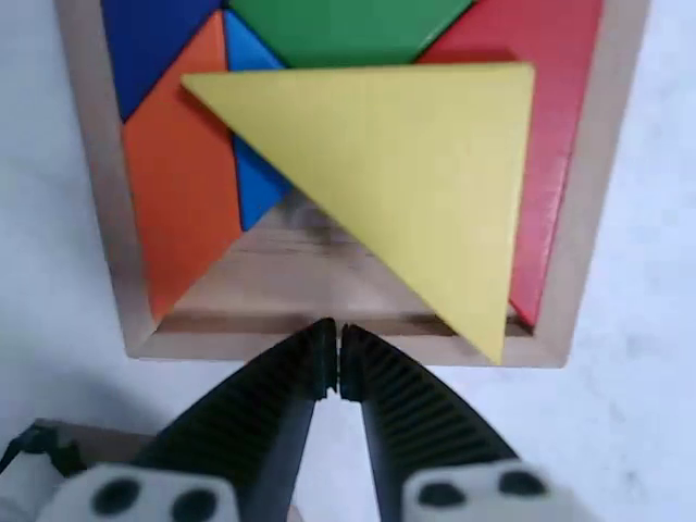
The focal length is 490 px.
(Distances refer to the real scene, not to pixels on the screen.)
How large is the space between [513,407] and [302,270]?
8.0cm

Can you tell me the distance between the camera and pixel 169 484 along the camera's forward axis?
2.86 inches

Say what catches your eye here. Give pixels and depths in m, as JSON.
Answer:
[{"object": "square wooden tray", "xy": [115, 218], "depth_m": 0.122}, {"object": "large yellow triangle", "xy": [404, 174], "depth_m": 0.109}]

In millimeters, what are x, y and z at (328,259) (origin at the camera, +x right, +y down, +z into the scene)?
(-8, -1, 130)

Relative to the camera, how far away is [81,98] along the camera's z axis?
4.38 inches

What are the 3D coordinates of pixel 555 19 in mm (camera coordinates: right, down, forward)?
(41, -50, 102)

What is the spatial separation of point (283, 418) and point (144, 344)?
65 mm

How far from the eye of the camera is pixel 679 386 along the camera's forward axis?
14.9 cm

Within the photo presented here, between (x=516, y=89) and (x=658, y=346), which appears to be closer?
(x=516, y=89)

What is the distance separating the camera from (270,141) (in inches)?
4.19

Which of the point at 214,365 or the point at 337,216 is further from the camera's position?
the point at 214,365

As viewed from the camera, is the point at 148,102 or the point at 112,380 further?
the point at 112,380

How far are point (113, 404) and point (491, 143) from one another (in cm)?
13.6

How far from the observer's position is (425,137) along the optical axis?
0.105m

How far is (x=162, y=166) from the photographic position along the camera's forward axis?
0.116m

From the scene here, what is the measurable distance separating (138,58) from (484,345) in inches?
4.15

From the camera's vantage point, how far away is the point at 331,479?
0.167 meters

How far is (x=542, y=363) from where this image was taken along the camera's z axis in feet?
0.446
